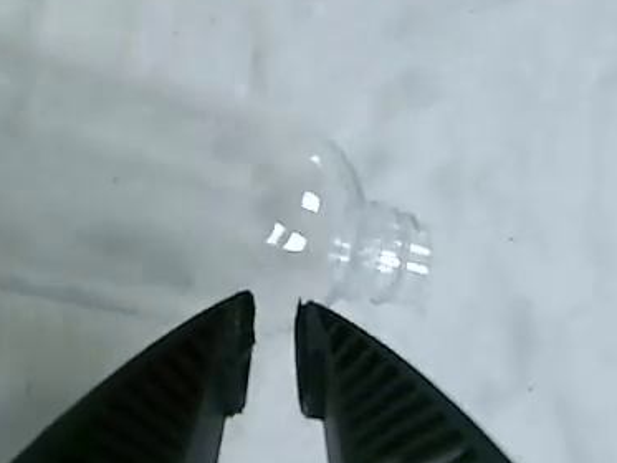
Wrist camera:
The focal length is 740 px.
Question: What's the camera depth reading for pixel (583, 2)? No need to be exact. Answer in a sentence.
Answer: From where the picture was taken, pixel (583, 2) is about 22 centimetres away.

Question: From pixel (545, 295), how far is pixel (583, 2)? No need to be exact. Tell me briefly.
Answer: Straight-line distance, pixel (545, 295) to pixel (583, 2): 9 centimetres.

Question: What is the distance between the camera and pixel (449, 267)? No need to be exact. Answer in a sentence.
Answer: From the viewpoint of this photo, pixel (449, 267) is 19 centimetres away.

Question: Checking: how far is pixel (273, 349) from my camera right now? No need to be exact. Answer in a sentence.
Answer: Pixel (273, 349) has a depth from the camera of 17 centimetres.

Question: Camera distance of pixel (348, 184)? No need to be exact. Answer in a sentence.
Answer: Seen from the camera, pixel (348, 184) lies at a depth of 18 centimetres.

Question: What's the camera's distance to pixel (315, 166)? No need to be exact. Answer in a sentence.
Answer: The estimated depth of pixel (315, 166) from the camera is 18 centimetres.

Question: Work out how far pixel (545, 295) is from the camera's viewpoint. No need to be exact. Answer in a sentence.
Answer: Seen from the camera, pixel (545, 295) lies at a depth of 20 centimetres.

Question: Guess how far pixel (607, 42) is from the lens. No need to be exact. Answer in a sentence.
Answer: The distance between the camera and pixel (607, 42) comes out to 22 centimetres.

